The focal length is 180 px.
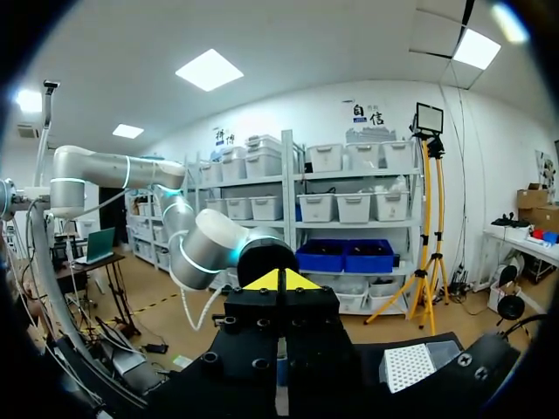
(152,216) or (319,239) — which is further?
(152,216)

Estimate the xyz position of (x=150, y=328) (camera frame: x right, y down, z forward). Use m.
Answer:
(-1.255, 1.181, 1.090)

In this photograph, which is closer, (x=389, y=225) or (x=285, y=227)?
(x=389, y=225)

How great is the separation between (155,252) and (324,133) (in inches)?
129.23

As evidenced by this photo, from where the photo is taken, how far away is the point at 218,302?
182.7 centimetres

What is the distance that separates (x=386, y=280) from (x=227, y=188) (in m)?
2.303

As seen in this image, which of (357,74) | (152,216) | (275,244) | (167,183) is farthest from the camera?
(152,216)

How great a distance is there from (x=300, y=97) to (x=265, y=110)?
52.6 centimetres

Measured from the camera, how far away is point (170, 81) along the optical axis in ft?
5.185

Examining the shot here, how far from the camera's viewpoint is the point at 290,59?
1.528 meters

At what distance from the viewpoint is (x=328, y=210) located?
4.788 ft

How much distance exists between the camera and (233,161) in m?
1.850

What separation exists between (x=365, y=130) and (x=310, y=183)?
0.895 m

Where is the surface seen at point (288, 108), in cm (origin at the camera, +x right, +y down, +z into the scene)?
(6.9, -123.6, 217.1)

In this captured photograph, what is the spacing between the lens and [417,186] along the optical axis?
1.484 metres

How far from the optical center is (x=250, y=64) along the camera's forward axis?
157.1 cm

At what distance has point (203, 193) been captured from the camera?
2473 millimetres
